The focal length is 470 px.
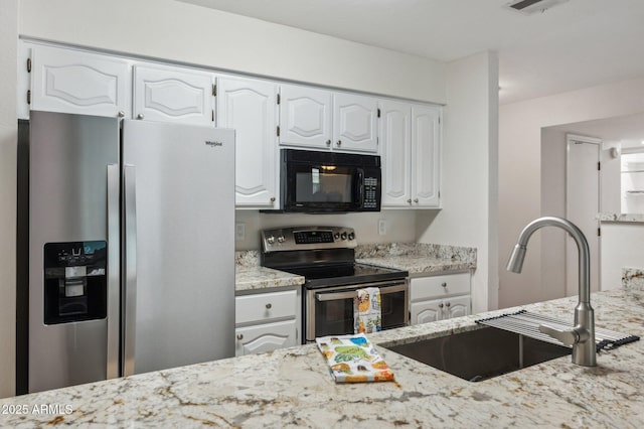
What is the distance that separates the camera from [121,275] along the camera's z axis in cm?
199

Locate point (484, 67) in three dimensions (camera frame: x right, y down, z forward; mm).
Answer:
(1194, -1076, 3428)

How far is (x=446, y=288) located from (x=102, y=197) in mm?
2379

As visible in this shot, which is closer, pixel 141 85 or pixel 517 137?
pixel 141 85

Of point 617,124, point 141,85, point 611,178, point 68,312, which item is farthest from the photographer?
point 611,178

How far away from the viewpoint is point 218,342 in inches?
89.5

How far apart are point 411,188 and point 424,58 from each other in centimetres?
101

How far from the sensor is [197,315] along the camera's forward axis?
2197mm

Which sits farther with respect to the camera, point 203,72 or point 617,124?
point 617,124

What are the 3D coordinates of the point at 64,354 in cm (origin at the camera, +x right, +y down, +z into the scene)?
(-105, 58, 191)

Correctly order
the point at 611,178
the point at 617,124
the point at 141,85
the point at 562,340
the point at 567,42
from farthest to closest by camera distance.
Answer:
the point at 611,178 > the point at 617,124 > the point at 567,42 > the point at 141,85 > the point at 562,340

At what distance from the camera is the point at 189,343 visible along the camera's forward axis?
2180mm

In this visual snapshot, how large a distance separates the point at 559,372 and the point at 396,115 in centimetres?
262

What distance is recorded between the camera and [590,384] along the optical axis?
106cm

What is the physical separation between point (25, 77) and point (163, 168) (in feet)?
2.74

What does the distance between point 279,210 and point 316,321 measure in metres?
0.76

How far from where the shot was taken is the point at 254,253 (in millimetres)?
3166

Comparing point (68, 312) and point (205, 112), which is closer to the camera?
point (68, 312)

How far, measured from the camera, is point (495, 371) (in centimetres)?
149

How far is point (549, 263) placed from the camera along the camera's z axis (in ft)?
16.5

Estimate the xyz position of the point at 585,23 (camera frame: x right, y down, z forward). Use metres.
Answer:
(1.63, -1.18, 2.89)

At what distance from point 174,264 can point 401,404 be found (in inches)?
57.9

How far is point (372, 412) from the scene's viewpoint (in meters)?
0.89
